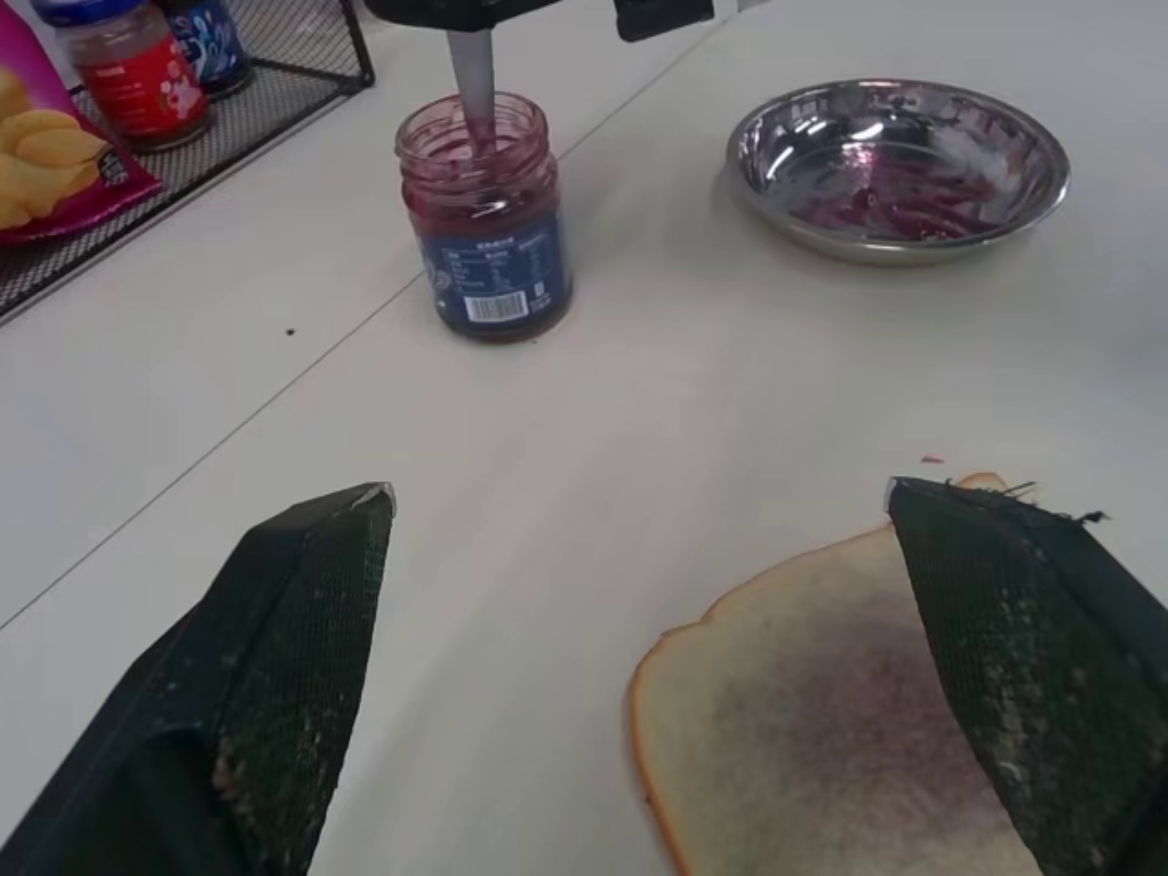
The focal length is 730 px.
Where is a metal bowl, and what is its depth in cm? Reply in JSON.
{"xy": [896, 168], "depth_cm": 33.4}
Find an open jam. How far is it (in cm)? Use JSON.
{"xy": [486, 216], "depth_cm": 24.4}
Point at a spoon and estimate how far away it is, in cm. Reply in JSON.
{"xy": [469, 81], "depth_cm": 23.4}
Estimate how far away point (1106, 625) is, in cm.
6.1
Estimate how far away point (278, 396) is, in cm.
28.4
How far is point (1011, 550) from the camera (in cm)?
7.2
